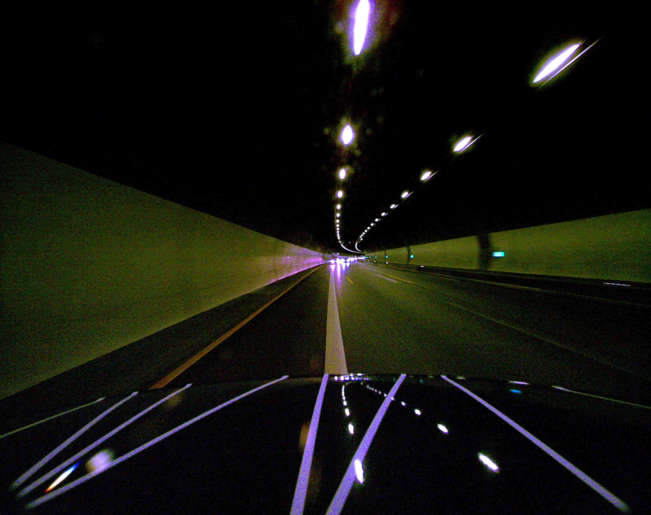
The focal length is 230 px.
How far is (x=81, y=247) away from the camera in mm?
3720

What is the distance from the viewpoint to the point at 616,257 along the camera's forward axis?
10210mm

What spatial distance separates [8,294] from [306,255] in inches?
1204

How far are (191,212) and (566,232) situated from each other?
17754mm

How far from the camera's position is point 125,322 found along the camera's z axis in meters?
4.38

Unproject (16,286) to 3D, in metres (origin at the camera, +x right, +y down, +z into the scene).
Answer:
(-4.01, 0.33, 2.96)

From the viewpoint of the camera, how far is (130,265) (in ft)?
15.3

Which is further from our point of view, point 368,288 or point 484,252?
point 484,252

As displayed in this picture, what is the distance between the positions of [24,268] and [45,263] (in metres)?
0.23

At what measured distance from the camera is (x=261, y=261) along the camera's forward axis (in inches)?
524

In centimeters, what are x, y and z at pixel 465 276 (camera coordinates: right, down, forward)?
(768, 89, 1268)

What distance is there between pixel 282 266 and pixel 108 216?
48.5ft

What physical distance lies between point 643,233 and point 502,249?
7790 millimetres

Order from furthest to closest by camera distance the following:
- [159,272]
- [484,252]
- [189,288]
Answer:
[484,252] → [189,288] → [159,272]

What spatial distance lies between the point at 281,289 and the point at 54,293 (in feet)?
28.5

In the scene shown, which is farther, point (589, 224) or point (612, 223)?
point (589, 224)

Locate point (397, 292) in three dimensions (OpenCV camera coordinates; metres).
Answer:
(3.05, 1.41, 9.87)

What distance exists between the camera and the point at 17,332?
2909 millimetres

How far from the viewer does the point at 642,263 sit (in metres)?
9.32

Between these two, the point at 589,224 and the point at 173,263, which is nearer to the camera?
the point at 173,263

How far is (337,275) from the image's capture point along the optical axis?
63.8 feet

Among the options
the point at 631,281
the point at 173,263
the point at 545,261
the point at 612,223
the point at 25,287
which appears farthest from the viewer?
the point at 545,261

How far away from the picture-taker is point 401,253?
1711 inches
